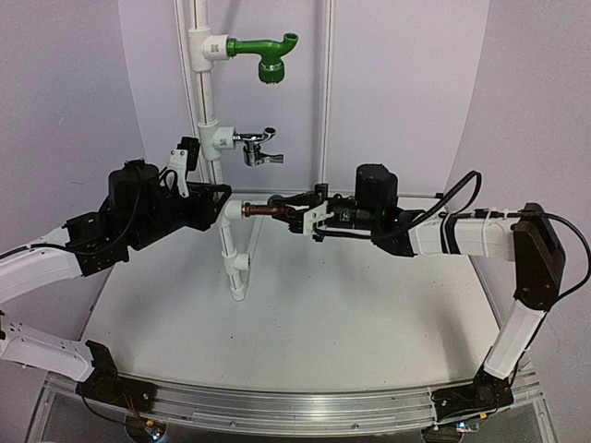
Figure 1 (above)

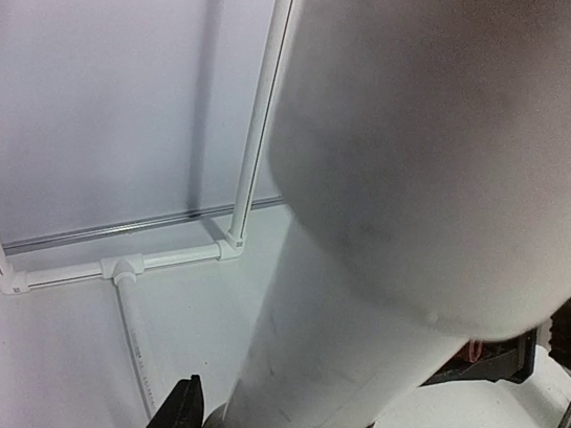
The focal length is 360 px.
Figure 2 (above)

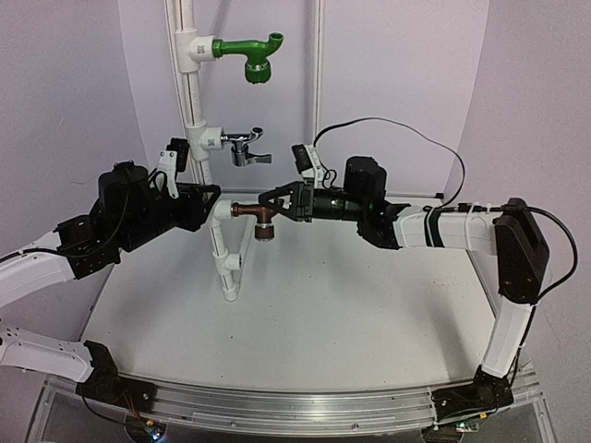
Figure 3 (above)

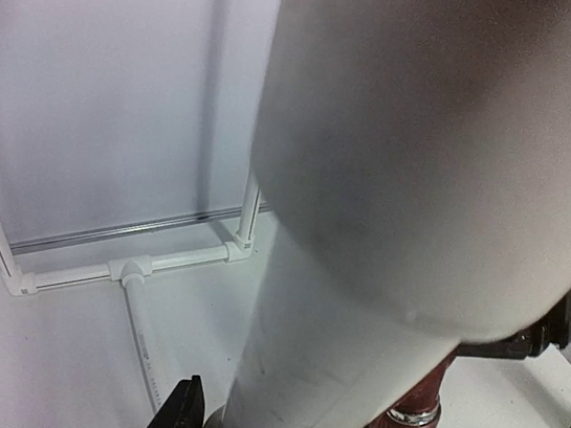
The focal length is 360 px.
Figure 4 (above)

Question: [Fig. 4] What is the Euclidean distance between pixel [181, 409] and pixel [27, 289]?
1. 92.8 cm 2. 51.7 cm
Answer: 2

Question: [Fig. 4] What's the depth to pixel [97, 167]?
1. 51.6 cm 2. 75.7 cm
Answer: 1

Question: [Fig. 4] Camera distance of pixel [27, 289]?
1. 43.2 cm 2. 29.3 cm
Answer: 1

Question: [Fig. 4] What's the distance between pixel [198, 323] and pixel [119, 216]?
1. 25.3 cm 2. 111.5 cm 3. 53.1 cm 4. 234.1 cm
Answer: 1

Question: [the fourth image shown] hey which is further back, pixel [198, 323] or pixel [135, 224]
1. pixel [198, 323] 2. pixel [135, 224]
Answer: 2

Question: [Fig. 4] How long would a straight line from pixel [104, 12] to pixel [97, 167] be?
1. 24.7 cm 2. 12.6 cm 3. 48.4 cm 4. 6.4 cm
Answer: 1

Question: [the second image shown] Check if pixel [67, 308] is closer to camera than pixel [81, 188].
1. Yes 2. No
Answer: 1

